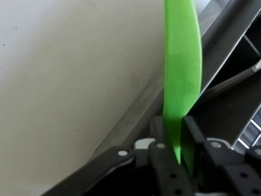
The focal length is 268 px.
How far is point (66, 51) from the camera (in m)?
0.320
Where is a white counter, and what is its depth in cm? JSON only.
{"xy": [53, 63], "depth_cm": 31.7}
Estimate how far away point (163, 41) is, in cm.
35.6
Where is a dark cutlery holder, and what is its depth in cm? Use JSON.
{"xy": [229, 108], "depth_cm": 24.1}
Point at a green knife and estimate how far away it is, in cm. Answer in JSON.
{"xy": [182, 45], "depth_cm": 15.3}
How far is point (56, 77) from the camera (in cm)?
31.9
